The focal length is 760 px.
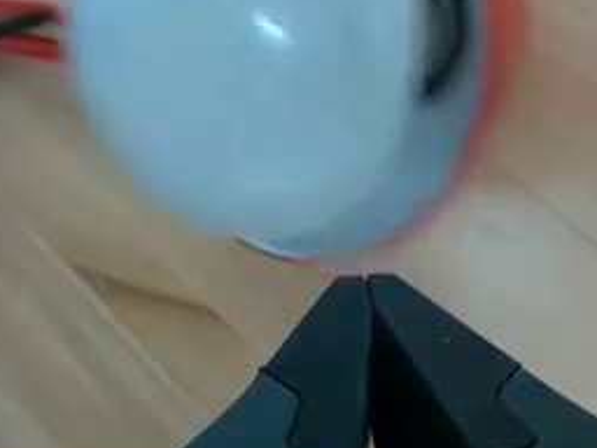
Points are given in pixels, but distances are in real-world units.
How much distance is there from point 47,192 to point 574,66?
291 mm

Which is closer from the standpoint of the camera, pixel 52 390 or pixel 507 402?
pixel 507 402

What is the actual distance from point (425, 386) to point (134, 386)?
0.35 meters

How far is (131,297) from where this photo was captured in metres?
0.41

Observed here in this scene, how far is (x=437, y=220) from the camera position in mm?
316

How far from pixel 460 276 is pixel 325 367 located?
24.5 cm

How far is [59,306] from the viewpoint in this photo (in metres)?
0.43

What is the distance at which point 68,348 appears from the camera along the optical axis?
0.43 meters

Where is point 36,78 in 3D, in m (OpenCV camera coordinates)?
(-0.149, -0.083, 0.430)

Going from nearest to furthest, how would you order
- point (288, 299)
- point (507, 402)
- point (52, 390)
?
point (507, 402)
point (288, 299)
point (52, 390)

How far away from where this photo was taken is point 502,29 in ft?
0.97

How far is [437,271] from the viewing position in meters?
0.32

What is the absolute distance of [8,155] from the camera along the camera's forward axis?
446 millimetres

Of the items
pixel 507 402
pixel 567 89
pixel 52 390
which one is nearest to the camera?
pixel 507 402

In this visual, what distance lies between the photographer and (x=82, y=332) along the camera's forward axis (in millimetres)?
425

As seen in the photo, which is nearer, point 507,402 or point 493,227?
point 507,402

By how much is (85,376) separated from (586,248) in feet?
0.91

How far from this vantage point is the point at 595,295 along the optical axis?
11.25 inches

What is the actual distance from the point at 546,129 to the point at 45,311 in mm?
296

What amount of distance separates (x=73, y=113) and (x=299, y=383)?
373 mm

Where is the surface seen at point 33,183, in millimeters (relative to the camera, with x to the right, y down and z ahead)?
(-151, -24, 437)

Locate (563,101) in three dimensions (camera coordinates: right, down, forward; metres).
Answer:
(0.102, -0.047, 0.286)

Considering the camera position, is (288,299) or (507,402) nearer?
(507,402)
